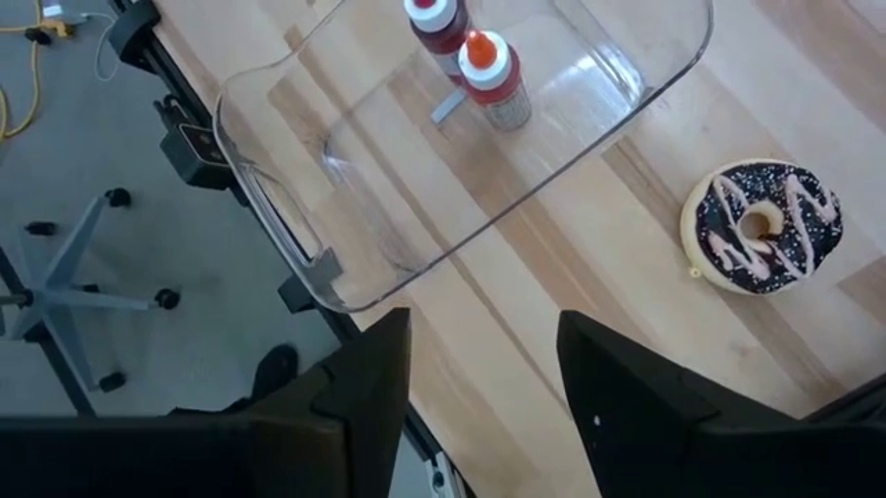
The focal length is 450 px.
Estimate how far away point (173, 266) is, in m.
1.487
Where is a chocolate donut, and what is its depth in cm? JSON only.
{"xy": [764, 187], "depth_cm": 26.8}
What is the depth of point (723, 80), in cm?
29.8
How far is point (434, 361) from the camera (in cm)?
36.0
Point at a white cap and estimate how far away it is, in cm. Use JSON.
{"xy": [429, 22], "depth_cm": 25.3}
